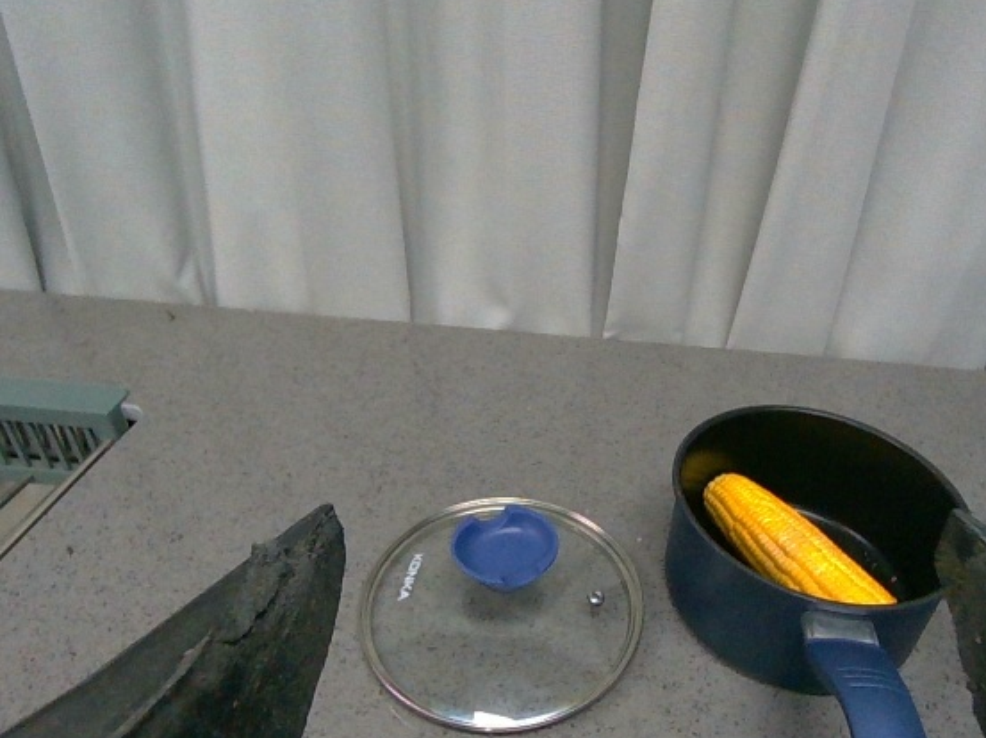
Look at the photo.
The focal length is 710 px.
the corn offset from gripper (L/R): 109 millimetres right.
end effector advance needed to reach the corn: 237 millimetres.
